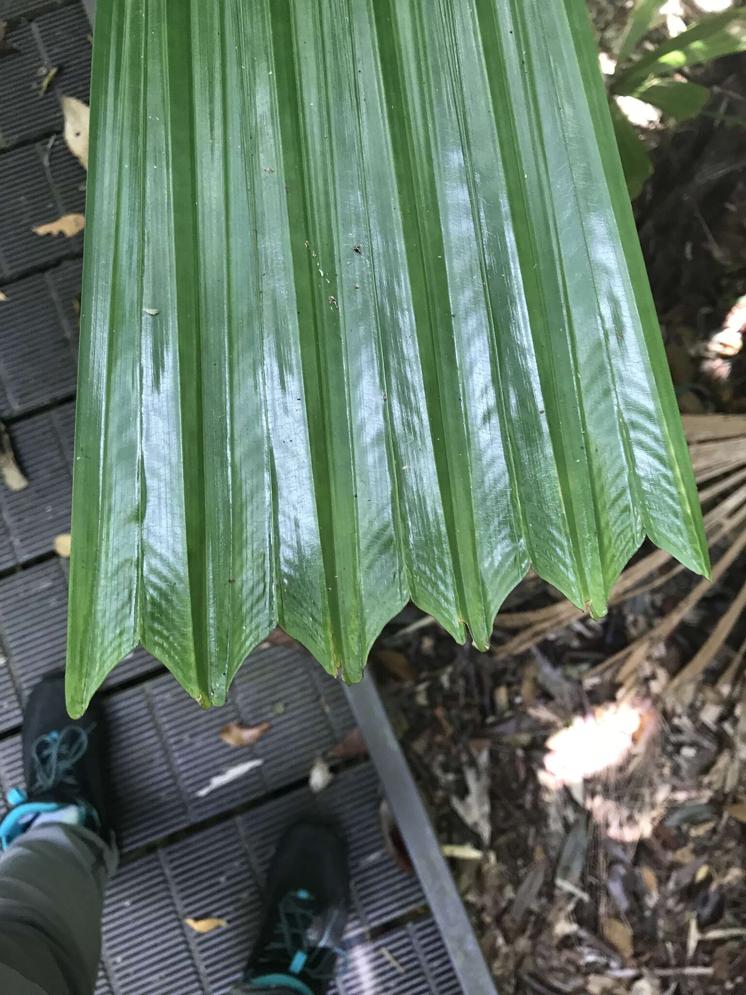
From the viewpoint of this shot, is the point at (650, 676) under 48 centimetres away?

No

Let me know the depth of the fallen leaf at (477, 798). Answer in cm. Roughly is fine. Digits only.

103

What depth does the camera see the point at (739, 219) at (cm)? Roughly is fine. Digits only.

99

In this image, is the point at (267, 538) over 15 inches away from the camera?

Yes

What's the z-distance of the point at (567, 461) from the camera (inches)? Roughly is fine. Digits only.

23

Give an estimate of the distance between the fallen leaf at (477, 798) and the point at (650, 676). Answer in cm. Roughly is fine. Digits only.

30

